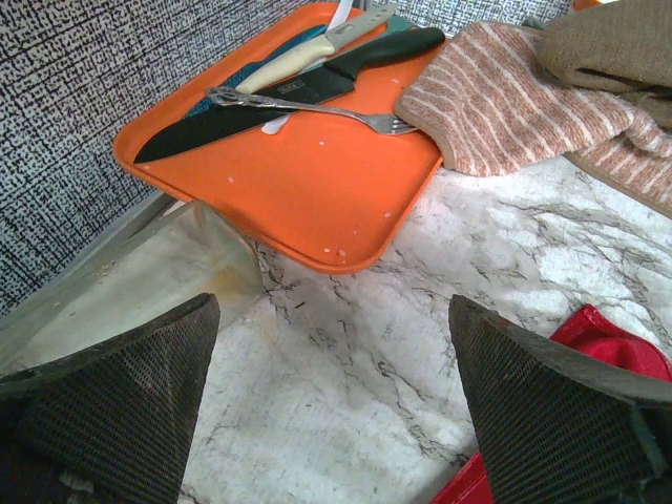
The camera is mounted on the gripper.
### Which is closer to the robot gripper's fingertips: the striped cloth near (484,100), or the orange cutting board near (326,189)?
the orange cutting board

### left or right: which way does the red cloth near (586,333) go to reach the striped cloth near (484,100)?
left

